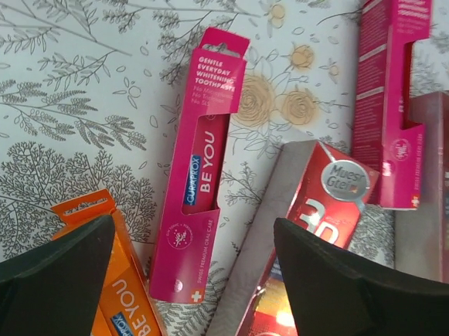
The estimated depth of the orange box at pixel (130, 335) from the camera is 19.1 centimetres.
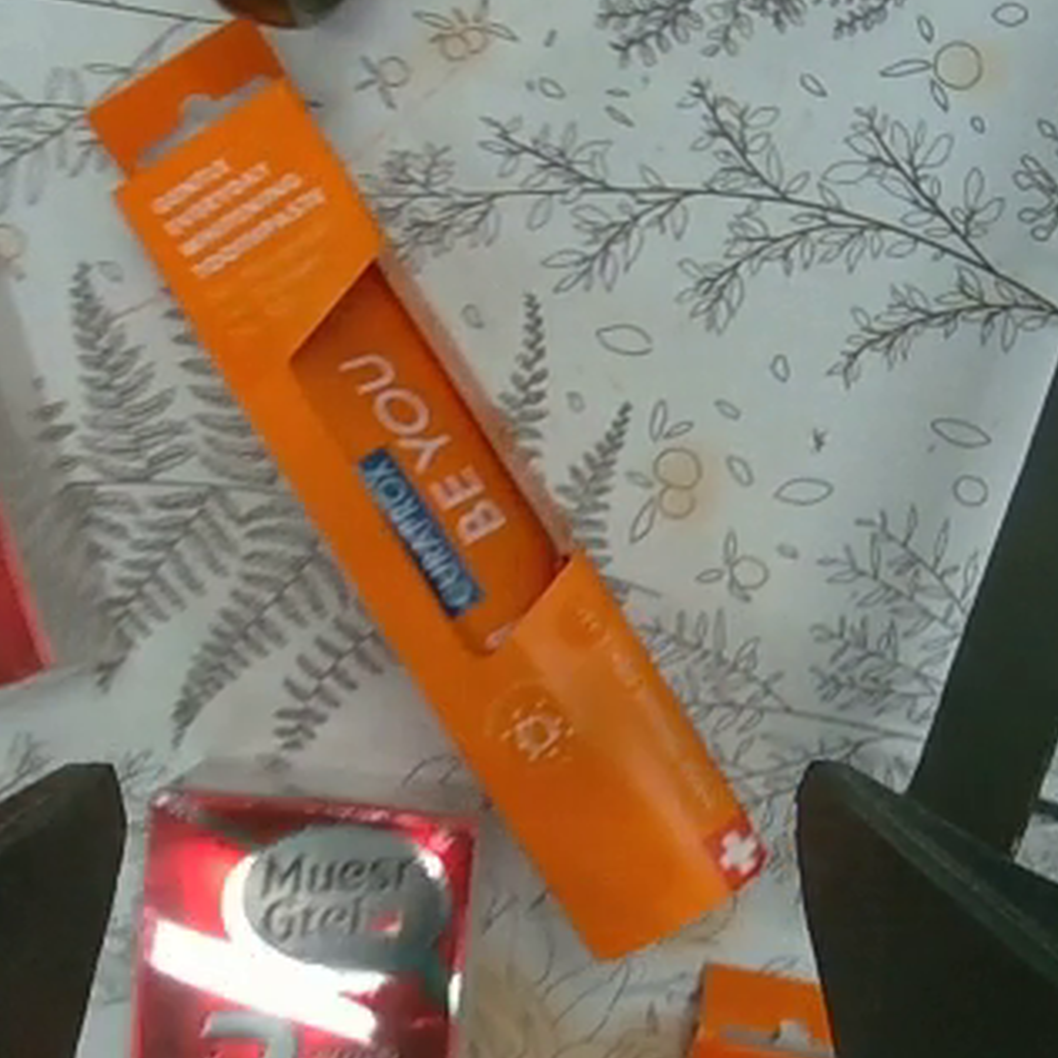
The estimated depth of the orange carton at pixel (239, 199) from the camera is 22.4 centimetres.
